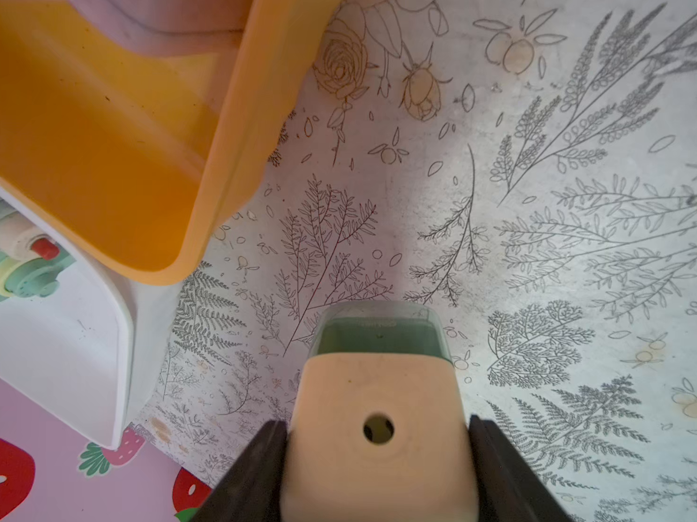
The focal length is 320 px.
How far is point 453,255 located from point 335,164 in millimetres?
78

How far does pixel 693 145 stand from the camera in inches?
4.19

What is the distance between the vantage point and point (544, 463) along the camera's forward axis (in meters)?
0.220

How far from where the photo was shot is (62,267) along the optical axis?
25.6 cm

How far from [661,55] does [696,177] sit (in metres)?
0.045

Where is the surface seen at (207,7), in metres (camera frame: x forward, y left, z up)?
(0.088, 0.037, 0.063)

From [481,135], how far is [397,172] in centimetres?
4.2

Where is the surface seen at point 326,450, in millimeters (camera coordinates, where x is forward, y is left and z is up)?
(95, 6, -52)

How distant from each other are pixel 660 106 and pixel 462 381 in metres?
0.172

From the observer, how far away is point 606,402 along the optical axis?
0.175m

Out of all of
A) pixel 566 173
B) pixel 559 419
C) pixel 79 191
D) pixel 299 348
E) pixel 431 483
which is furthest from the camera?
pixel 299 348

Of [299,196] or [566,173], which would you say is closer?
[566,173]

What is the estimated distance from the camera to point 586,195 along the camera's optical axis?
128 millimetres

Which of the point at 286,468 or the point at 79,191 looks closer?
the point at 286,468

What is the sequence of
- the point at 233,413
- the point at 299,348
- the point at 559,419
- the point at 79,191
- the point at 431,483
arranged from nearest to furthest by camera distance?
the point at 431,483, the point at 79,191, the point at 559,419, the point at 299,348, the point at 233,413

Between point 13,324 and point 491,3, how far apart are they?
0.581m

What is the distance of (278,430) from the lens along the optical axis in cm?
9.4

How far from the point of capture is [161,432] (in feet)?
1.762

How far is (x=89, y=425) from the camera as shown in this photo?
403 millimetres

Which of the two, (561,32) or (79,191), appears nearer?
(561,32)

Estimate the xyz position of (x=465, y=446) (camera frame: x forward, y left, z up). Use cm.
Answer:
(9.5, -3.6, -5.3)

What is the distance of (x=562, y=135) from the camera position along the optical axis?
0.122 m

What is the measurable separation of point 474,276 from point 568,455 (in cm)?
14.8
